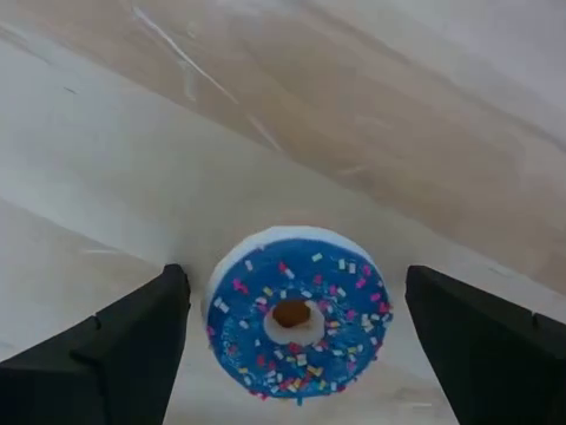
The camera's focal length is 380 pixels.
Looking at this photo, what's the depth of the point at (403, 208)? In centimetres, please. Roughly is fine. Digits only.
11
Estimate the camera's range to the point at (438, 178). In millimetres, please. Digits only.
108
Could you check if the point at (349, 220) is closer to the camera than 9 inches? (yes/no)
Yes.
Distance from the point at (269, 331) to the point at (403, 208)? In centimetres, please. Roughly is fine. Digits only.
5
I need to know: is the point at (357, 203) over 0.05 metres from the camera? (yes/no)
Yes.
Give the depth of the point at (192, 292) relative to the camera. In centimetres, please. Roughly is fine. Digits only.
11
